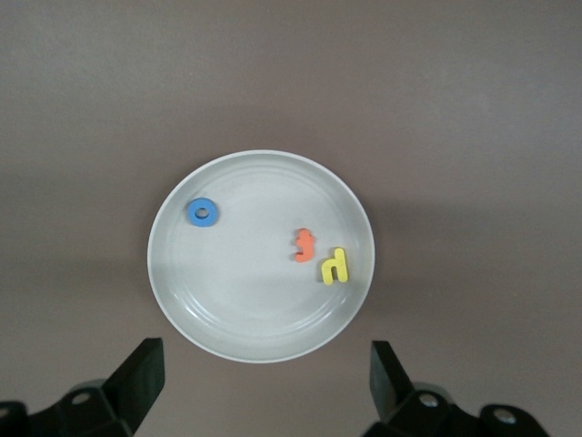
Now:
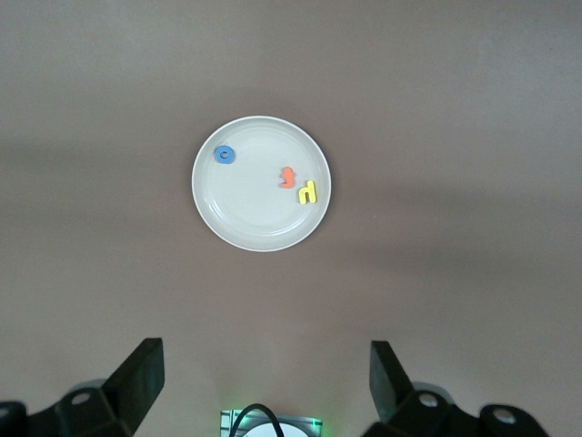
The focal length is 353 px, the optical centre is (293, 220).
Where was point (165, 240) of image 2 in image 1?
[106, 351]
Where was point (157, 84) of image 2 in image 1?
[85, 102]
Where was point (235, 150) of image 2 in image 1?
[219, 205]
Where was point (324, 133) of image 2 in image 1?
[359, 174]
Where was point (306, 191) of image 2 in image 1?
[332, 265]
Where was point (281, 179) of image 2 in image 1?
[294, 248]
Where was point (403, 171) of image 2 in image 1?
[475, 226]
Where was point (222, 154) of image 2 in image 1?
[198, 212]
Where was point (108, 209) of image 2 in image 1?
[6, 309]
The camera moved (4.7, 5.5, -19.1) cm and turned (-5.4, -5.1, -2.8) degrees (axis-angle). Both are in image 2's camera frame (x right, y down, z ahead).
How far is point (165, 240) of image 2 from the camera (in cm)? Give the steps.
Match in image 1: (106, 351)
Lens distortion: small
Without the rotation = (106, 351) rotated by (5.4, 5.1, 2.8) degrees = (144, 302)
Parallax in y = 302 - 240 = 62 px
Pixels from centre = 302 - 220 = 82 px
Depth = (focal length * move down - pixels from centre * move ahead) / parallax = (353 * 5.5 - 82 * (-19.1)) / 62 = (1941.5 - (-1566.2)) / 62 = 3507.7 / 62 = 56.6 cm
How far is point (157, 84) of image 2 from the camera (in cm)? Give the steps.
Match in image 1: (85, 102)
Lens distortion: small
Without the rotation = (85, 102) rotated by (5.4, 5.1, 2.8) degrees = (125, 61)
Parallax in x = 125 - 157 = -32 px
Pixels from centre = 125 - 293 = -168 px
Depth = (focal length * move right - pixels from centre * move ahead) / parallax = (353 * 4.7 - (-168) * (-19.1)) / (-32) = (1659.1 - 3208.8) / (-32) = -1549.7 / (-32) = 48.4 cm
